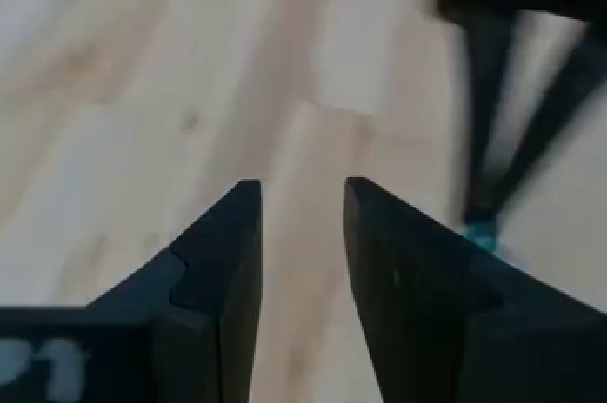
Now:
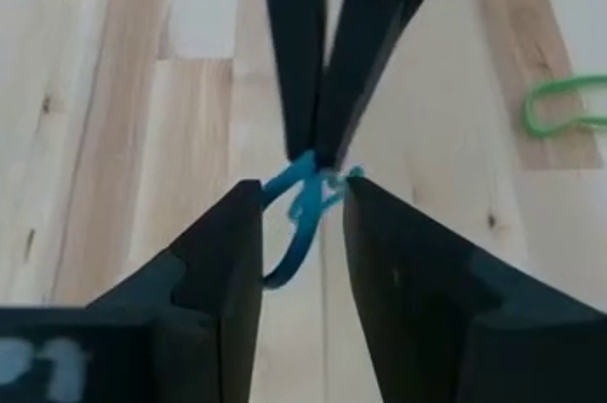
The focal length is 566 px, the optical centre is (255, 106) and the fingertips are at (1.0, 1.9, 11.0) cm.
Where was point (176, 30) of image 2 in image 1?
[323, 78]
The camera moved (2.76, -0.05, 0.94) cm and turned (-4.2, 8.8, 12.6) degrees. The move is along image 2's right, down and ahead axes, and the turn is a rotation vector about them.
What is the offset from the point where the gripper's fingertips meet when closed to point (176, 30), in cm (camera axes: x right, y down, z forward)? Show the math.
Same point in image 1: (323, 78)
Lens distortion: small
Without the rotation = (323, 78) rotated by (4.2, -8.8, -12.6) degrees = (224, 32)
Parallax in x = 224 - 176 = 48 px
Pixels from centre = 224 - 255 = -31 px
Depth = (focal length * move right - pixels from centre * move ahead) / parallax = (566 * 2.76 - (-31) * 0.94) / 48 = (1562.16 - (-29.14)) / 48 = 1591.3 / 48 = 33.2 cm
Right of the camera = (x - centre x) * depth / focal length = (176 - 255) * 33.2 / 566 = -4.6 cm
Down from the camera = (y - centre y) * depth / focal length = (30 - 106) * 33.2 / 566 = -4.5 cm
Offset = (right, down, depth) - fingertips = (-4.6, -4.5, 33.2) - (1.0, 1.9, 11.0) = (-5.6, -6.4, 22.2) cm
Between the fingers? no
